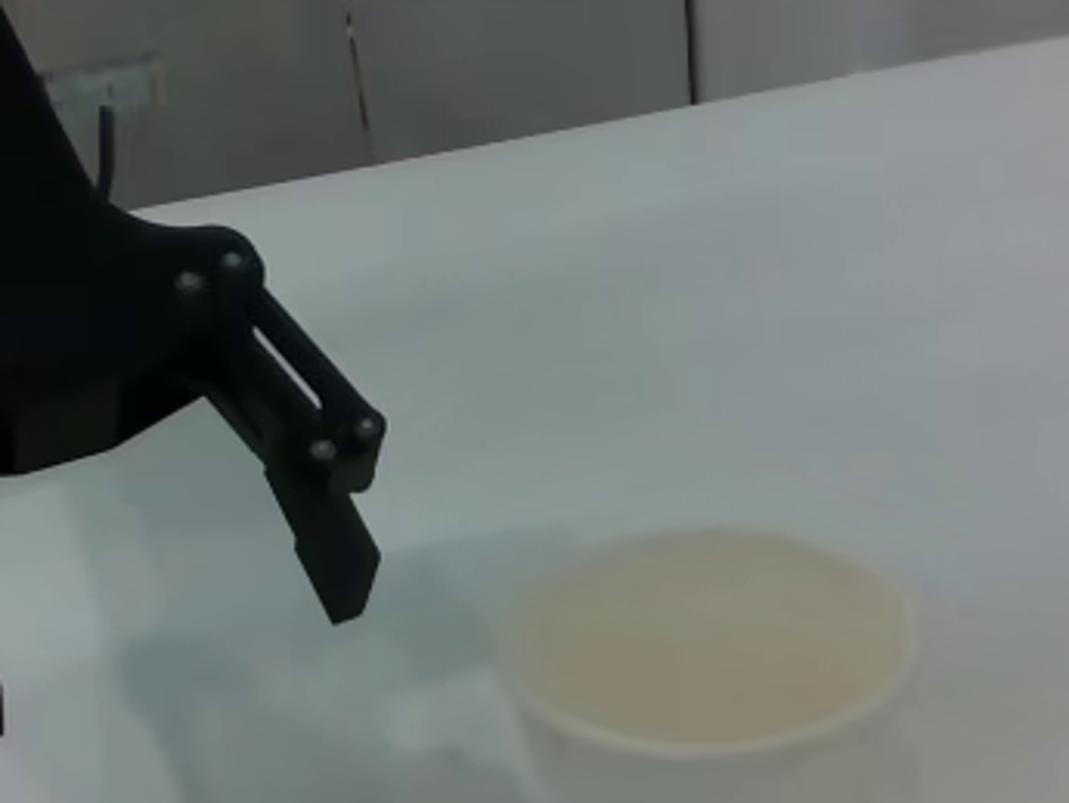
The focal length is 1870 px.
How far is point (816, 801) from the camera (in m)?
0.330
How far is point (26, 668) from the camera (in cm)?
51.5
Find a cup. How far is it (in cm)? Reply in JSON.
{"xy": [704, 680], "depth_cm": 37.9}
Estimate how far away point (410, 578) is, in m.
0.531
